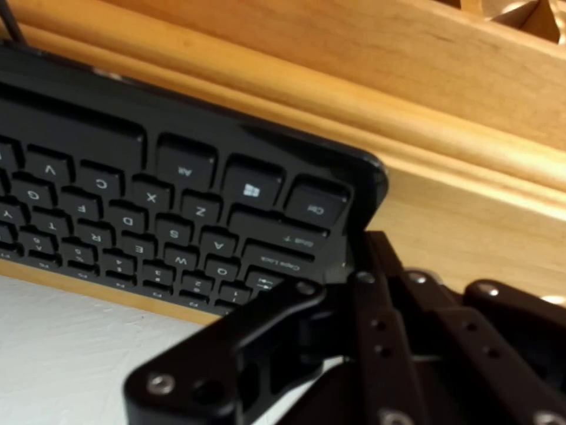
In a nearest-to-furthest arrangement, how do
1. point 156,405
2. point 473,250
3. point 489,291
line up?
point 156,405 < point 489,291 < point 473,250

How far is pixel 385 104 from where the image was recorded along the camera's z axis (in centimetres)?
15.7

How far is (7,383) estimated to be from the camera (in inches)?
12.25

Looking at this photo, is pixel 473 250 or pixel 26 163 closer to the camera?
pixel 26 163

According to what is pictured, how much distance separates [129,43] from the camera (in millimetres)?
147

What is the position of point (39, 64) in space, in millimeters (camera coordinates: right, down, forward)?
(-73, -45, 131)

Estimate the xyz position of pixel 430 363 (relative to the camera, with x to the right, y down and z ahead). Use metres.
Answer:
(0.032, 0.033, 0.095)

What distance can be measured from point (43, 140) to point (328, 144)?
97mm

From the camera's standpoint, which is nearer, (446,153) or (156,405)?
(156,405)

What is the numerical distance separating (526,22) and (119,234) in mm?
371

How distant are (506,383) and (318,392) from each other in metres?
0.034

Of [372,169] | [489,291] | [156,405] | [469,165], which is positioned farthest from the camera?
[469,165]

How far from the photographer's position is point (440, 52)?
0.575 ft

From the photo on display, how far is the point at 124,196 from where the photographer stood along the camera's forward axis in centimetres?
16.7

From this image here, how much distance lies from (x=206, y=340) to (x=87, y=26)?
11.3cm

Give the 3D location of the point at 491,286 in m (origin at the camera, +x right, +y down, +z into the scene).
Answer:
(0.058, 0.021, 0.120)

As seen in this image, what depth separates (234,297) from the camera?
0.206m

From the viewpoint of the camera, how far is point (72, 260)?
21.3 cm

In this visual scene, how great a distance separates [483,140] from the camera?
161mm

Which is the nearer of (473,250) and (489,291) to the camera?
(489,291)

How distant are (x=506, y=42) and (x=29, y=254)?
0.758 ft

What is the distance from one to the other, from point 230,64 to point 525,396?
0.419ft

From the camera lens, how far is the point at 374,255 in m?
0.144
